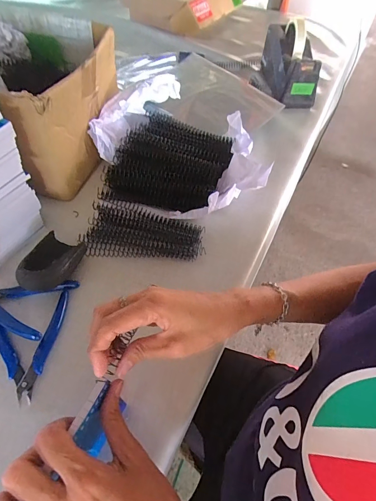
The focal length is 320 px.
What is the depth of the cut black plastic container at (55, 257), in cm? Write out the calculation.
Edges: (53, 232), (20, 287)
Real size ≈ 8.0 cm
Apparent size = √((53 - 20)² + (287 - 232)²) = 64 px
Distance = focal length · real size / apparent size = 320 · 8.0 / 64 = 40.0 cm
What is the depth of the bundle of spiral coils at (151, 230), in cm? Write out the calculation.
Edges: (86, 230), (204, 248)
Real size ≈ 16.8 cm
Apparent size = √((204 - 86)² + (248 - 230)²) = 119 px
Distance = focal length · real size / apparent size = 320 · 16.8 / 119 = 45.2 cm
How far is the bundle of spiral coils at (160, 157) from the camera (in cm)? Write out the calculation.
Edges: (117, 149), (217, 184)
Real size ≈ 17.2 cm
Apparent size = √((217 - 117)² + (184 - 149)²) = 106 px
Distance = focal length · real size / apparent size = 320 · 17.2 / 106 = 51.9 cm
